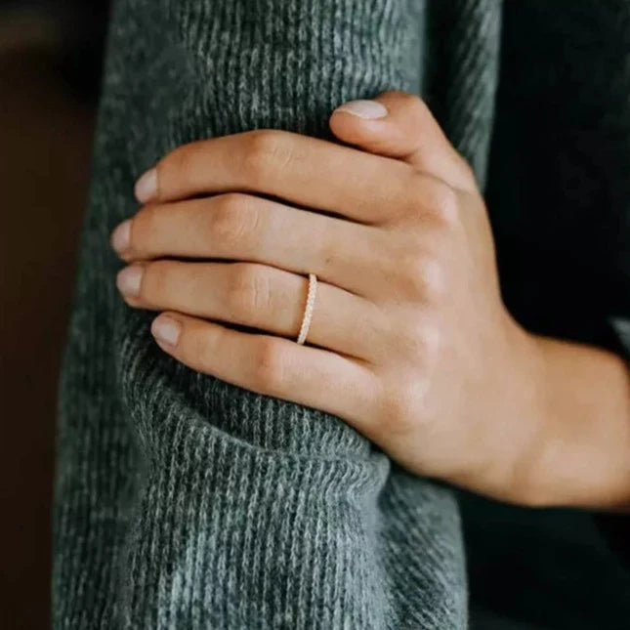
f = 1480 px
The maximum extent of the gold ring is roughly 1.8 cm.
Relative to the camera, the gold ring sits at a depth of 37.1 cm.
